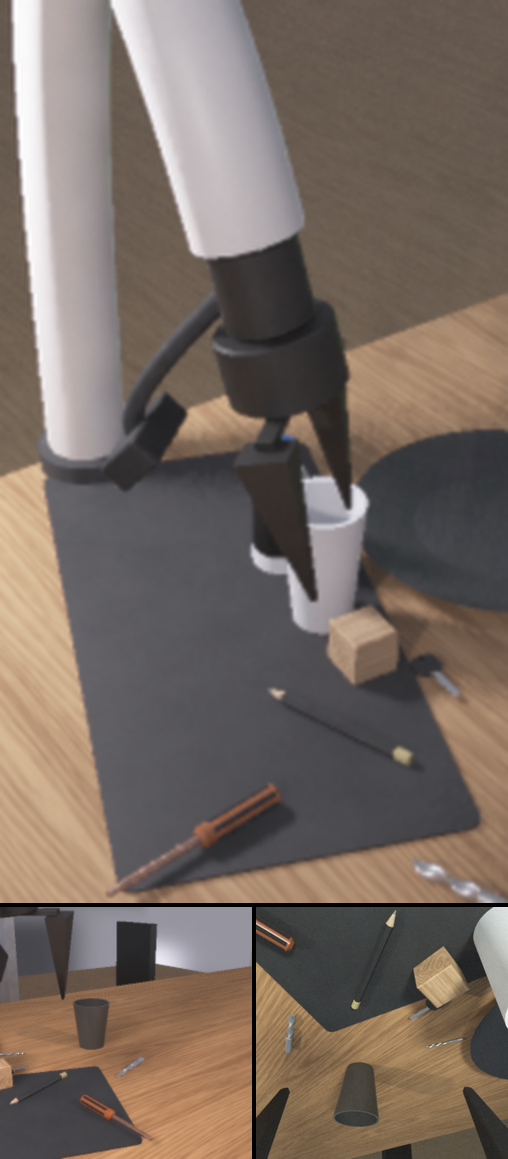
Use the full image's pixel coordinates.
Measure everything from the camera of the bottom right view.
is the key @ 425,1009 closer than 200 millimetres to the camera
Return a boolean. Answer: False
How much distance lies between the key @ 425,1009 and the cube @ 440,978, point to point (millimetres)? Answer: I'd say 78 millimetres.
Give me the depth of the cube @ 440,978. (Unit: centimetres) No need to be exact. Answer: Roughly 20 centimetres.
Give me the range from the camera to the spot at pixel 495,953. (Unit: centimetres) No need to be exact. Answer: That's 16 centimetres.
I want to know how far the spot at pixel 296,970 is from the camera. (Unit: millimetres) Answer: It's about 234 millimetres away.
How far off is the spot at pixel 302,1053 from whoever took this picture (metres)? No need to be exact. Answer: 0.36 metres, roughly.
